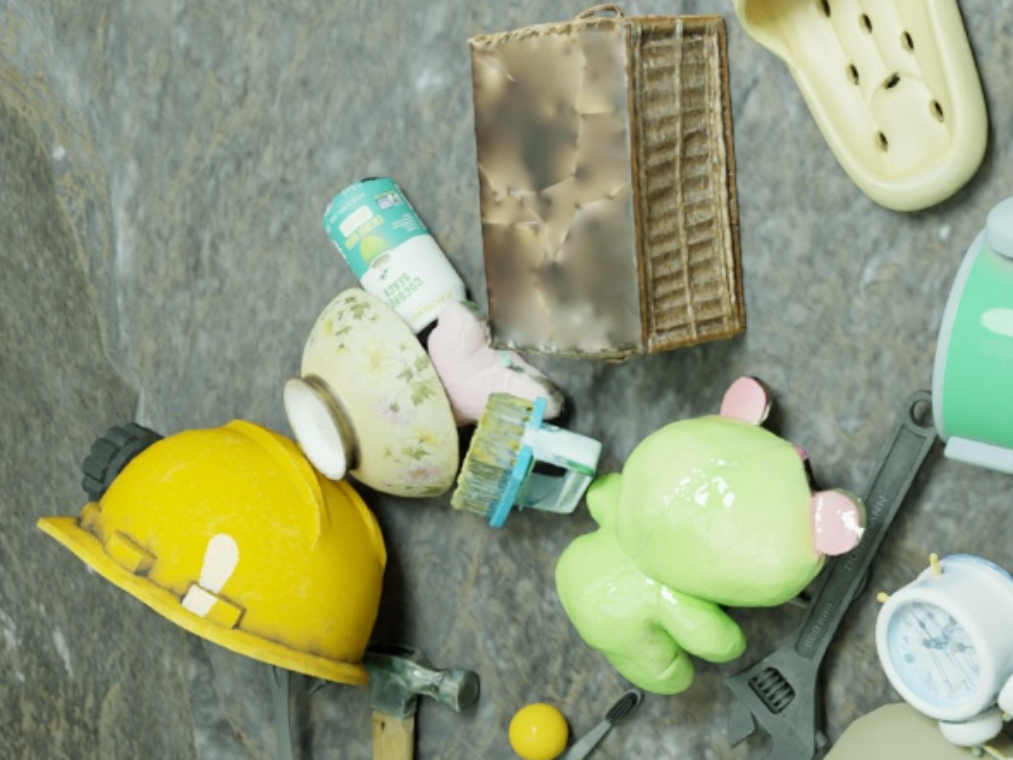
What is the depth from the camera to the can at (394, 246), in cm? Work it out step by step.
Edge pixels: (344, 187), (435, 320)
Real span across the view ≈ 10.3 cm
Span in the image = √((435 − 344)² + (320 − 187)²) = 161 px
Focal length ≈ 1580 px
Distance = focal length × real span / span in the image = 1580 × 10.3 / 161 = 101.1 cm
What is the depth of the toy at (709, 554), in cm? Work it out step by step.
Edge pixels: (581, 638), (805, 456)
Real span across the view ≈ 17.2 cm
Span in the image = √((805 − 581)² + (638 − 456)²) = 289 px
Distance = focal length × real span / span in the image = 1580 × 17.2 / 289 = 94.0 cm
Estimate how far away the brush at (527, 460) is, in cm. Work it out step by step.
Edge pixels: (544, 399), (489, 525)
Real span across the view ≈ 8.7 cm
Span in the image = √((544 − 489)² + (525 − 399)²) = 137 px
Distance = focal length × real span / span in the image = 1580 × 8.7 / 137 = 100.3 cm
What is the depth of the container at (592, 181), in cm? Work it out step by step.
Edge pixels: (608, 5), (608, 360)
Real span across the view ≈ 20.2 cm
Span in the image = 360 − 5 = 355 px
Distance = focal length × real span / span in the image = 1580 × 20.2 / 355 = 89.9 cm
